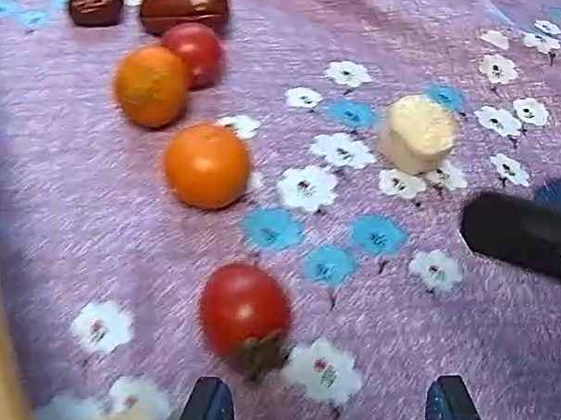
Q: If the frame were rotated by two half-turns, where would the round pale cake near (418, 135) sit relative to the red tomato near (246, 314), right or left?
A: right
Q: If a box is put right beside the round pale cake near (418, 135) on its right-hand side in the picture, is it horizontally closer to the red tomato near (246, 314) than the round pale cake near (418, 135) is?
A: no
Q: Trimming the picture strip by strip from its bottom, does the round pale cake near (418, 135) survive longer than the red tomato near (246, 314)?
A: yes
